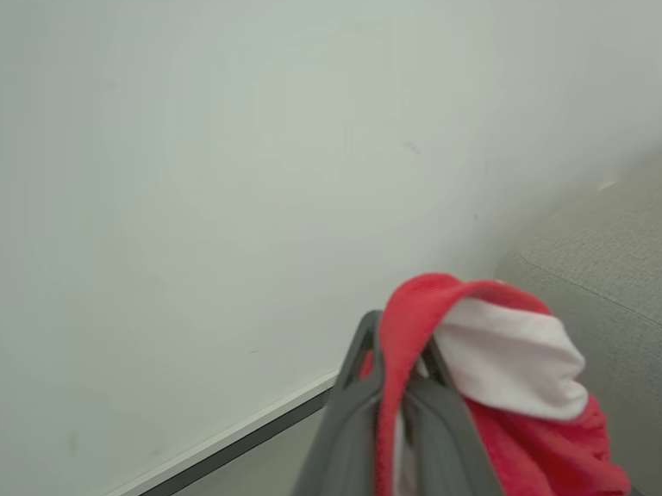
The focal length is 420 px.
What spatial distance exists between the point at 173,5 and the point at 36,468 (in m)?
0.647

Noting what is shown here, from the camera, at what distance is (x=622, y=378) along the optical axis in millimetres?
424

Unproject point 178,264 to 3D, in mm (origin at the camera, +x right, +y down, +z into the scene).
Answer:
(-209, 25, 613)

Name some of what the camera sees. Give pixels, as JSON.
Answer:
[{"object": "clothing", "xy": [546, 469]}]

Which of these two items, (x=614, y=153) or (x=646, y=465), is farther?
(x=614, y=153)

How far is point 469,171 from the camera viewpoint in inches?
31.01

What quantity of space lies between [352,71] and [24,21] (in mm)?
377

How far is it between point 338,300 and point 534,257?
1.131 feet

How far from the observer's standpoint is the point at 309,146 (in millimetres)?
639

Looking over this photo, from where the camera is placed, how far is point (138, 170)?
55.4cm

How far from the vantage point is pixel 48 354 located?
0.577 metres

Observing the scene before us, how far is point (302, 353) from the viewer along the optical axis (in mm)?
759

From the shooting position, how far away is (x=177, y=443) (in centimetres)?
70.7

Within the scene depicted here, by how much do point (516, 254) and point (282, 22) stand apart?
437 mm

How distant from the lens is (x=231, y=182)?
608 millimetres

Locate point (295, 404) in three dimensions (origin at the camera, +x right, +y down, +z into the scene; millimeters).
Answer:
(-66, 292, 774)

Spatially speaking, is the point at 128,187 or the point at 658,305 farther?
the point at 128,187

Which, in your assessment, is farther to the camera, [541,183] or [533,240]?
[541,183]
